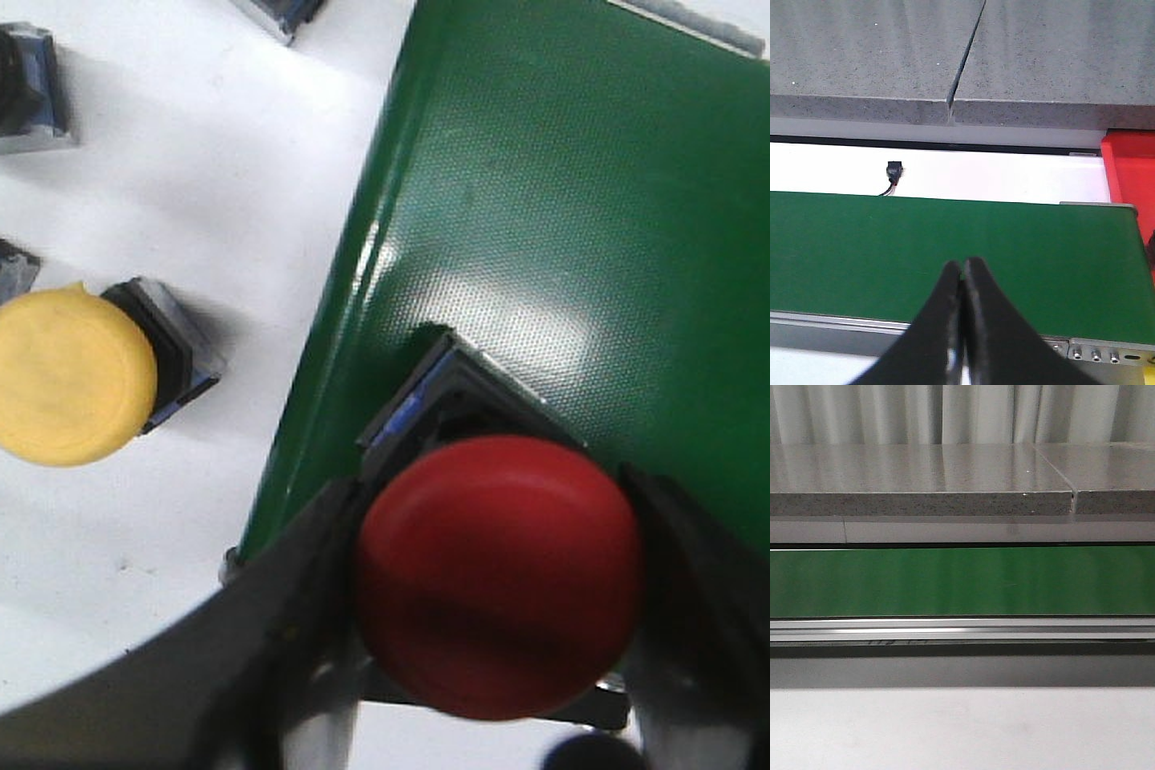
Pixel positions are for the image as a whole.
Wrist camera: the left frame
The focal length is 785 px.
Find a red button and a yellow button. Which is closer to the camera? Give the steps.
Red button: at (499, 576), depth ~ 10.1 cm
Yellow button: at (62, 374), depth ~ 16.9 cm
Depths: 10.1 < 16.9
Answer: red button
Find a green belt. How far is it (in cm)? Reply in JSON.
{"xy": [733, 289], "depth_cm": 19.0}
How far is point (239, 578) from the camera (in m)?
0.088
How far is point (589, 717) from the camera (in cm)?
20.2
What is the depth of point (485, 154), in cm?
17.9
